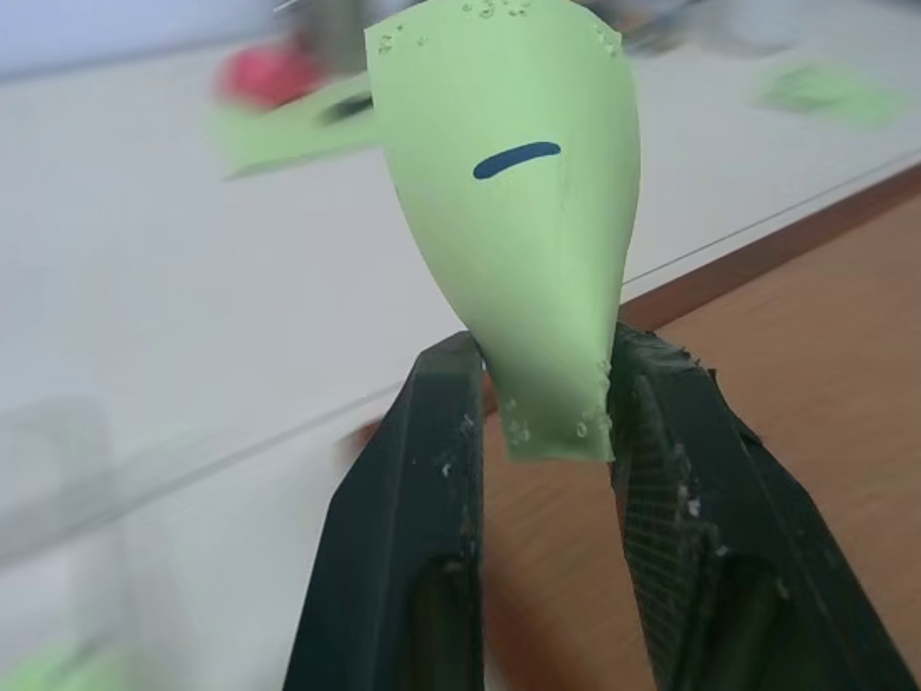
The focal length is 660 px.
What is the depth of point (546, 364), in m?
0.085
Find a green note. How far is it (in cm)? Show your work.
Pixel: (504, 90)
Edge pixels: (419, 246), (634, 206)
Size in the image = √((634 - 419)² + (246 - 206)²) = 219 px
Physical size ≈ 3.1 cm
Depth = focal length · physical size / size in the image = 660 · 3.1 / 219 = 9.3 cm
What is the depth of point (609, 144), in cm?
9.5
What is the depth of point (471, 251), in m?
0.088
